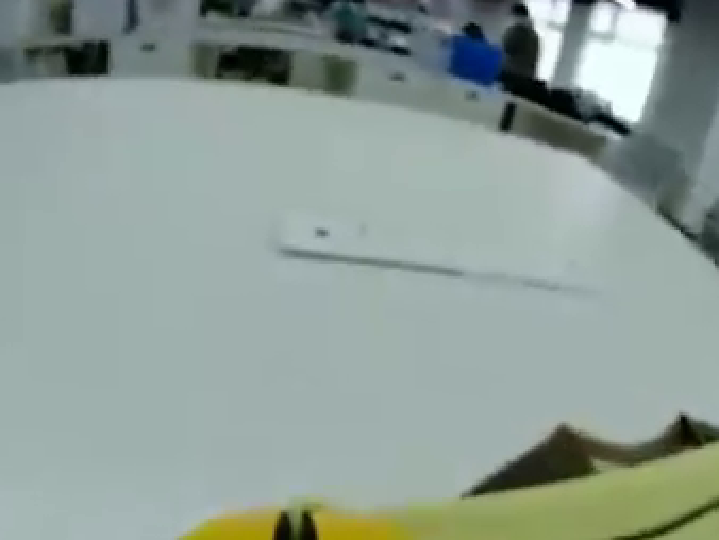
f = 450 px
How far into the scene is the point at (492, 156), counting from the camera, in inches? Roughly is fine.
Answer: 27
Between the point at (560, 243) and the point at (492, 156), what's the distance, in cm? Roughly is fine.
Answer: 30
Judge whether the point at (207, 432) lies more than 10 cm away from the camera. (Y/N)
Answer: Y.
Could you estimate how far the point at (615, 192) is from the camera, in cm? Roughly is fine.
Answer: 79
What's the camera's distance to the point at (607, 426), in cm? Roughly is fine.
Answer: 22
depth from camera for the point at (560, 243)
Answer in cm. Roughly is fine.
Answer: 43
